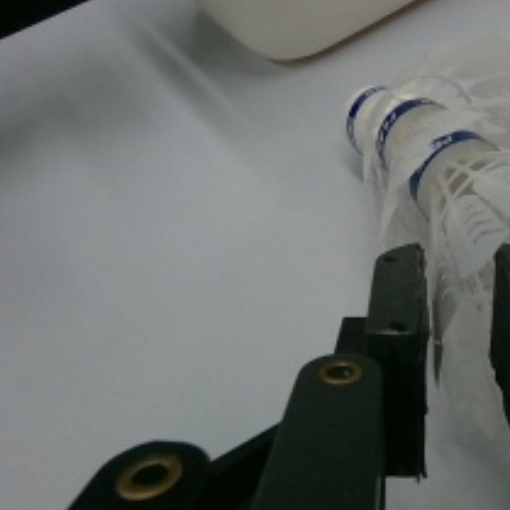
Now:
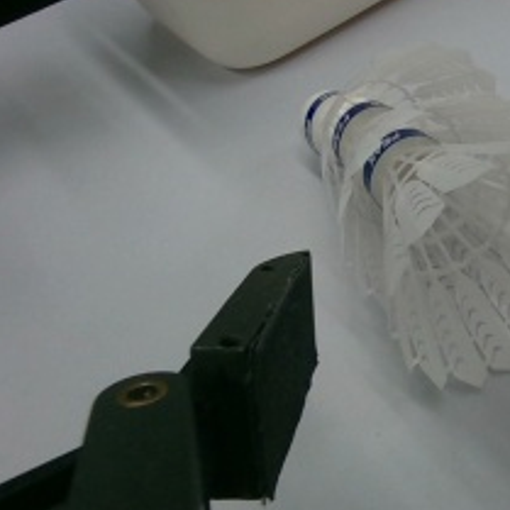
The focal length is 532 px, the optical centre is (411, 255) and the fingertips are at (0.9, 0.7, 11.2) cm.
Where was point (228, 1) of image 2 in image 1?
out of view
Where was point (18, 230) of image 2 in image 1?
[51, 223]
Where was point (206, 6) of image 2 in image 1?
out of view
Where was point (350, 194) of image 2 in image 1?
[397, 205]
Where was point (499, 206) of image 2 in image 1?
out of view
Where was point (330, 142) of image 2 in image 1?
[374, 143]
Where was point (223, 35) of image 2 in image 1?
[266, 25]
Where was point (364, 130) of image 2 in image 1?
[414, 131]
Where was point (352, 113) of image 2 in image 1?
[400, 111]
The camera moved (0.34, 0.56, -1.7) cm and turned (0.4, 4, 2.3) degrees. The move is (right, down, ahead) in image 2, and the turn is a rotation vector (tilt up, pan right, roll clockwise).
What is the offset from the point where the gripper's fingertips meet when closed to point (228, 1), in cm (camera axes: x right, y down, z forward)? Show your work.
In image 1: out of view, so can't triangulate
Depth ≈ 24.1 cm
Right of the camera = (x − centre x) × depth / focal length = (228 − 411) × 24.1 / 532 = -8.3 cm
Down from the camera = (y − centre y) × depth / focal length = (1 − 255) × 24.1 / 532 = -11.5 cm
Offset = (right, down, depth) − fingertips = (-8.3, -11.5, 24.1) − (0.9, 0.7, 11.2) = (-9.2, -12.2, 12.9) cm
If I closed now, would that point be between the fingertips? no
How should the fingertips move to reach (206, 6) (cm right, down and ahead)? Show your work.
In image 1: out of view, so can't triangulate
Depth ≈ 24.1 cm
Right of the camera ≈ -9.4 cm
Down from the camera ≈ -11.4 cm
Offset = (right, down, depth) − fingertips = (-9.4, -11.4, 24.1) − (0.9, 0.7, 11.2) = (-10.3, -12.1, 12.9) cm
If I closed now, would that point be between the fingertips? no
